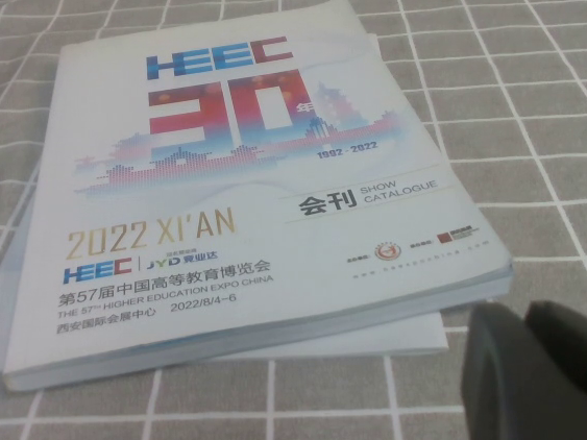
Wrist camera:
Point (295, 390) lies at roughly 25.2 cm from the camera.
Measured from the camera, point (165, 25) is 50.1 cm away.
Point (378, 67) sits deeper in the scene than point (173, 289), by 12.6 cm.
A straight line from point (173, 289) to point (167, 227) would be 4.1 cm long.
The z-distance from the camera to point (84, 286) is 27.9 cm.
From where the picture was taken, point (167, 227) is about 30.5 cm away.
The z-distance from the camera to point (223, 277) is 27.8 cm.
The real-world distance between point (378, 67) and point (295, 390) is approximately 22.8 cm.
